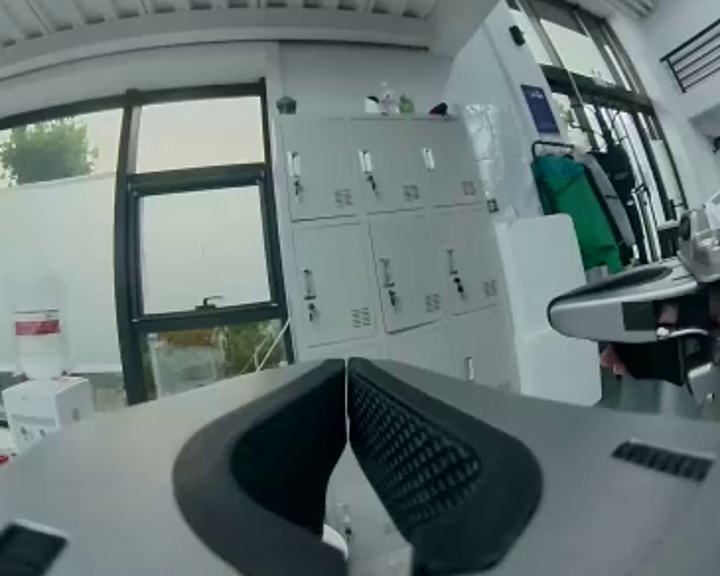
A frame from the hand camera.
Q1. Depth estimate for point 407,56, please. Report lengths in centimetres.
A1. 184.7 centimetres

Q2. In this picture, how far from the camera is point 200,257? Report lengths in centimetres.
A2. 173.5 centimetres

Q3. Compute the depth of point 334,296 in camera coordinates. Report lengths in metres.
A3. 1.144 metres

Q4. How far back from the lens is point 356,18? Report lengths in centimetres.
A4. 158.8 centimetres

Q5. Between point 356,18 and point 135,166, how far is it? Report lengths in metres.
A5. 1.918 metres

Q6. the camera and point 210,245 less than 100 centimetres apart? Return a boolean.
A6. false

